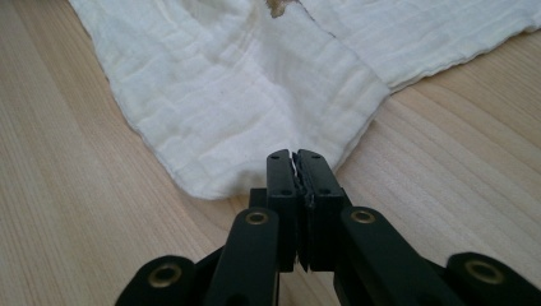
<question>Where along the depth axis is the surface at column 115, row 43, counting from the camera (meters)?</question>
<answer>Around 0.175 m.</answer>
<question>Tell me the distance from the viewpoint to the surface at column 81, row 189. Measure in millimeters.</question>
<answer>Around 141 mm.</answer>
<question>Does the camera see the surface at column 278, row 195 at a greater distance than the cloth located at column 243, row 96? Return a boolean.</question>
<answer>False</answer>
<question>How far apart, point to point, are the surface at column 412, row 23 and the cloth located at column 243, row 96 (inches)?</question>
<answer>Around 4.2 in.</answer>
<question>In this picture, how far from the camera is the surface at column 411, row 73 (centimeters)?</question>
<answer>Around 14.7 cm.</answer>
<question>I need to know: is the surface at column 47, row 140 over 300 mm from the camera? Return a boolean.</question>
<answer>False</answer>
